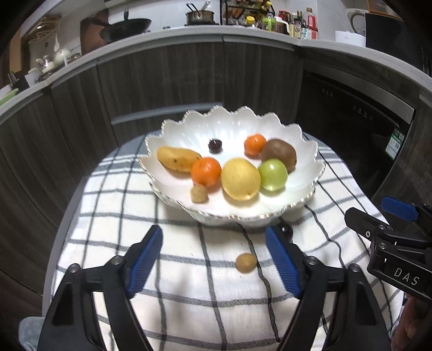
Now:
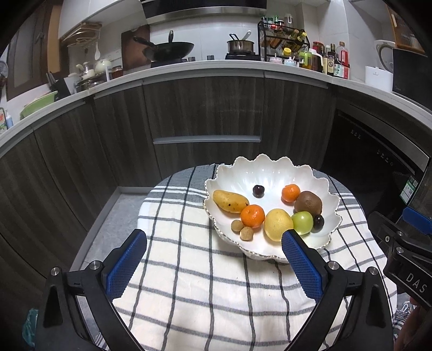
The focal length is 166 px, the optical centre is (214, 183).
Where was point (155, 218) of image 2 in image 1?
[99, 192]
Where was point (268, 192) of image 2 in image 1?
[228, 146]
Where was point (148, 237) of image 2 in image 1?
[90, 213]
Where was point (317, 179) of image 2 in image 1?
[287, 128]
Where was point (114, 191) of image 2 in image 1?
[79, 181]
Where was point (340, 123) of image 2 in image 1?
[309, 84]
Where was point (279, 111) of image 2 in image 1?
[241, 74]
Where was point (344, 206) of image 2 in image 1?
[323, 159]
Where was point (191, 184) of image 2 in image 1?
[140, 150]
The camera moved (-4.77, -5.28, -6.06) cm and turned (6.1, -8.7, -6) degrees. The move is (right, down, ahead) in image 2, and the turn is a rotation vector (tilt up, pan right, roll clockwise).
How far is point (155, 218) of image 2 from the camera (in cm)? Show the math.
Same point in image 1: (99, 192)
Lens distortion: too large to triangulate
Depth ~ 35.0 cm
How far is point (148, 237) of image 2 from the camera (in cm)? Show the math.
Same point in image 1: (90, 213)
Lens distortion: too large to triangulate
Depth ~ 30.9 cm
